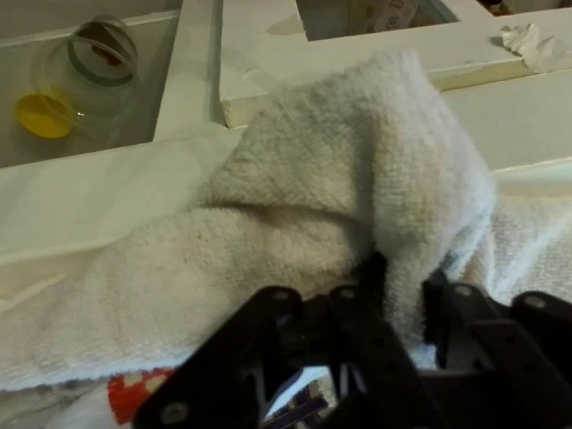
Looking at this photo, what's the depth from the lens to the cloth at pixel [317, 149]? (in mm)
Approximately 144 mm.
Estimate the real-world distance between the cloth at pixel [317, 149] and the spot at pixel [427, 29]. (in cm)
Approximately 19.5 cm.
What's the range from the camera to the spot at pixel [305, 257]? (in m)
Approximately 0.149 m.
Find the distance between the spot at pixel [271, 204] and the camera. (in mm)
Approximately 150 mm.
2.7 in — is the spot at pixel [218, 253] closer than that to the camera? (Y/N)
N.
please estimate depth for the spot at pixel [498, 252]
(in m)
Approximately 0.156 m.
